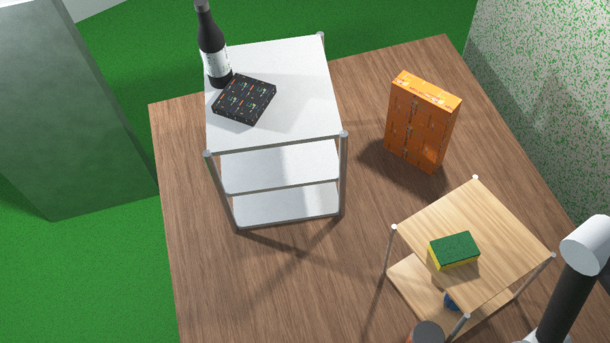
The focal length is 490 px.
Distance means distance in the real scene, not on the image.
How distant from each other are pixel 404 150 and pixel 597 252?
2.595 feet

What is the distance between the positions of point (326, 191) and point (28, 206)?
62.49 inches

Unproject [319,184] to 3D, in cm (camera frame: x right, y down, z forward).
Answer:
(4.3, 3.9, 145.1)

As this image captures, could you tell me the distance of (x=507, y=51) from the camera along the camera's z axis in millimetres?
1640

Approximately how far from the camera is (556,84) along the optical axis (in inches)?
56.70

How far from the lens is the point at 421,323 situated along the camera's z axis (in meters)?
1.09

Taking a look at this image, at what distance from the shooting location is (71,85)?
1.64 metres

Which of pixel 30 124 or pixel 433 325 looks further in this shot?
pixel 30 124

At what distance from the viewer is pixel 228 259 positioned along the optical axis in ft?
4.42

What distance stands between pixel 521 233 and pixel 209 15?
0.82 m

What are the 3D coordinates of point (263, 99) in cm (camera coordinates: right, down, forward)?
(-9.5, -16.8, 113.1)

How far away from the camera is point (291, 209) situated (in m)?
1.41

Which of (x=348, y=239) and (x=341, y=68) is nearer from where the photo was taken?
(x=348, y=239)

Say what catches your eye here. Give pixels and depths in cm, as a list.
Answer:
- box (244, 99): 113.3 cm
- sponge (453, 250): 100.9 cm
- bottle (212, 47): 108.0 cm

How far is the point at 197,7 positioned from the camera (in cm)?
101.1

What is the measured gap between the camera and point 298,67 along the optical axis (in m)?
1.22

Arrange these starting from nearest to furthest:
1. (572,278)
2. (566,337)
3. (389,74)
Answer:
(572,278) → (566,337) → (389,74)

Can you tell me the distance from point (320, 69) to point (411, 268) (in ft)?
1.88
